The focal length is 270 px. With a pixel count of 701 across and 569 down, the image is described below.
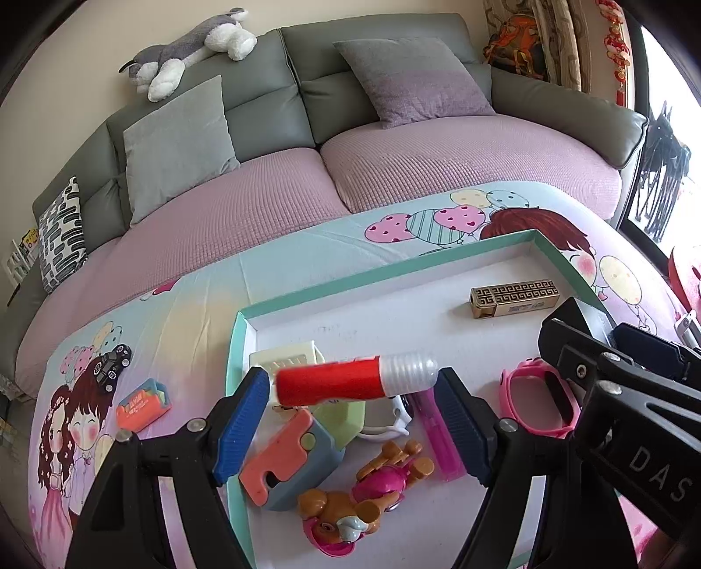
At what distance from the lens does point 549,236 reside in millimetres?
234

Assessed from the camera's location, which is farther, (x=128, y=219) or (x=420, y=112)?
(x=128, y=219)

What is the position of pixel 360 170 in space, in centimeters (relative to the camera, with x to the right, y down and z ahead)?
(2.2, -25.0, 47.2)

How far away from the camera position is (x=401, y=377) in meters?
0.11

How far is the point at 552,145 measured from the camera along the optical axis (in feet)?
1.42

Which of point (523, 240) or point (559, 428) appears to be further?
point (523, 240)

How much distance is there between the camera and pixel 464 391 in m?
0.09

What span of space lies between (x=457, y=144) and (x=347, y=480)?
580 millimetres

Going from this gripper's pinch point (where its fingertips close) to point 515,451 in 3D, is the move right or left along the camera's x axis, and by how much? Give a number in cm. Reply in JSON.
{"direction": "right", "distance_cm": 4.8}

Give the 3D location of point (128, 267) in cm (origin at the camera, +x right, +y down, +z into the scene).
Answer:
(-49.0, -7.6, 44.4)

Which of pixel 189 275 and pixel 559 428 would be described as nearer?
pixel 559 428

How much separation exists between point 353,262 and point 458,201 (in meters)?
0.17

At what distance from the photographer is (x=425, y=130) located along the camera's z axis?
21.38 inches

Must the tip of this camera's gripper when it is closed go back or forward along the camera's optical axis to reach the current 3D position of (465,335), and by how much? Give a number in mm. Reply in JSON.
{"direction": "forward", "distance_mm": 60}

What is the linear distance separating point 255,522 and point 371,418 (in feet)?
0.36

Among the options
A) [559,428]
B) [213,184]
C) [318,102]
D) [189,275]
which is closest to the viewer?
[559,428]

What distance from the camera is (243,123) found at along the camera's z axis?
0.68 m

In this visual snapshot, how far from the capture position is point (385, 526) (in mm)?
118

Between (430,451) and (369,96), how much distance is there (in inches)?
33.46

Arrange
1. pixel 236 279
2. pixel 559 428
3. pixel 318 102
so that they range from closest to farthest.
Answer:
pixel 559 428
pixel 236 279
pixel 318 102

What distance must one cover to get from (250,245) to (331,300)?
222 mm

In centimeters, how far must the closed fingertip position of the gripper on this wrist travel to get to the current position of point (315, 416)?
4.3

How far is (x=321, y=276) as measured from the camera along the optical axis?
26.8 cm

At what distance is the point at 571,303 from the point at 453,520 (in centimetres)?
13.9

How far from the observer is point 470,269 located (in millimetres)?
229

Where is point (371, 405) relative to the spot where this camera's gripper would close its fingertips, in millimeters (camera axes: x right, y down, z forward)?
(13, 25, 15)

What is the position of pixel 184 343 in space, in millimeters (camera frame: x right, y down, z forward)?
(-177, 46, 248)
